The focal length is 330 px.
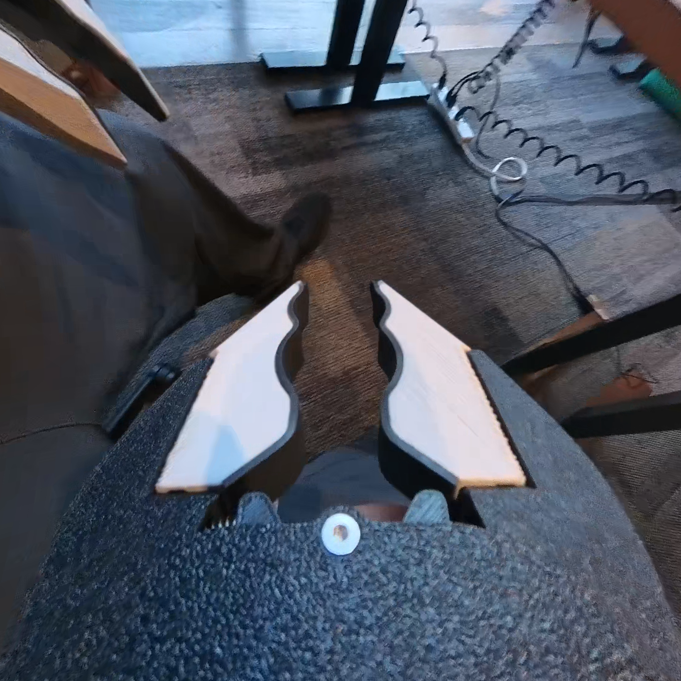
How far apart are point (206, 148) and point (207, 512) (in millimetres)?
1098

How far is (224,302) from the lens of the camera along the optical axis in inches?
31.07

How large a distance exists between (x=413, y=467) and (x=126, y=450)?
0.059 m

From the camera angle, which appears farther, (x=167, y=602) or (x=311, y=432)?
(x=311, y=432)

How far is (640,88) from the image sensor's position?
1672mm

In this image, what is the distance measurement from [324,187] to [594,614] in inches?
41.55

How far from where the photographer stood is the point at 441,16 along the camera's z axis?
1.473 meters

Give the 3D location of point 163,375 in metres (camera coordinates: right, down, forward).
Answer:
(-0.324, 0.060, 0.622)

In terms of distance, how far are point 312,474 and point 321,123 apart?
1.160 meters

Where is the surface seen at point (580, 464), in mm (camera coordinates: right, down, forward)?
(48, 24, 68)

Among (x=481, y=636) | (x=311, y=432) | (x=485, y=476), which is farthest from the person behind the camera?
(x=311, y=432)

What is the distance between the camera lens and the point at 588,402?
0.909 meters

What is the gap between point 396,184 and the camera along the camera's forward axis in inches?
41.10

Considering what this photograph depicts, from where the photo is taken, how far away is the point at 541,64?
152.3cm

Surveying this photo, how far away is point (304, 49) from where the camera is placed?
116.7 centimetres

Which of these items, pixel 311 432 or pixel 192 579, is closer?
pixel 192 579

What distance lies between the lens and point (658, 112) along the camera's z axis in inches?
63.80

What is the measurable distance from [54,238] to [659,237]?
1803 millimetres

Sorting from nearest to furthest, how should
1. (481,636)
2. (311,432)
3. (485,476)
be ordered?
(481,636) < (485,476) < (311,432)

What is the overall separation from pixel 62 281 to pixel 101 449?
0.355 ft

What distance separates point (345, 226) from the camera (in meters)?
0.942

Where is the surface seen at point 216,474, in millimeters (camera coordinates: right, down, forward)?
(-24, 25, 66)
